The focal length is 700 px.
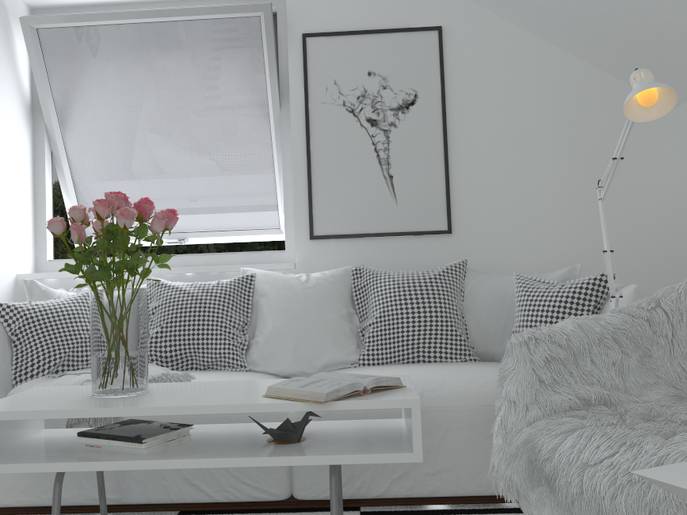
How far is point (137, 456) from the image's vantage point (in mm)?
1855

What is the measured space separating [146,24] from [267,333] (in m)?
1.77

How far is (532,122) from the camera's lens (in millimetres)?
3594

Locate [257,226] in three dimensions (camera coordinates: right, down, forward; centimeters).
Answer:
(-50, -18, 412)

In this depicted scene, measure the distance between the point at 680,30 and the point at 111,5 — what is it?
2.83 m

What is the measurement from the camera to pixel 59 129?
3825 millimetres

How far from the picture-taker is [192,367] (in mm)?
3052

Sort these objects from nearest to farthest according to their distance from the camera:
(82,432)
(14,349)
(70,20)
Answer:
(82,432) → (14,349) → (70,20)

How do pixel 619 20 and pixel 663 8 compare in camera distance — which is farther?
pixel 619 20

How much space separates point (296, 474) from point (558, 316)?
1136mm

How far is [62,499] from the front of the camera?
98.5 inches

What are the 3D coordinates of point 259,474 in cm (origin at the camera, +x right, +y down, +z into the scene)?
(-30, 77, 249)

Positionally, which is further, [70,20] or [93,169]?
[93,169]

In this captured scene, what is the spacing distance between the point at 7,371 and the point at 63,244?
223 inches

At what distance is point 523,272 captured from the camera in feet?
11.7

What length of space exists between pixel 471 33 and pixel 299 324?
177cm

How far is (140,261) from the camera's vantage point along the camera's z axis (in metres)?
1.93

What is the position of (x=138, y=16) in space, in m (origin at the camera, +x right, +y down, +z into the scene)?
(-1.04, -1.23, 3.52)

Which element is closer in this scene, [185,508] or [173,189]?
[185,508]

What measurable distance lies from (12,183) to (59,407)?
6.80 feet

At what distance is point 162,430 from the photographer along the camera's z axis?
1986mm

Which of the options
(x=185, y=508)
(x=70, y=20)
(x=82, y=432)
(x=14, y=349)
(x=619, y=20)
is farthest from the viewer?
(x=70, y=20)

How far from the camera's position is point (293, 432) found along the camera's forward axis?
1974 mm
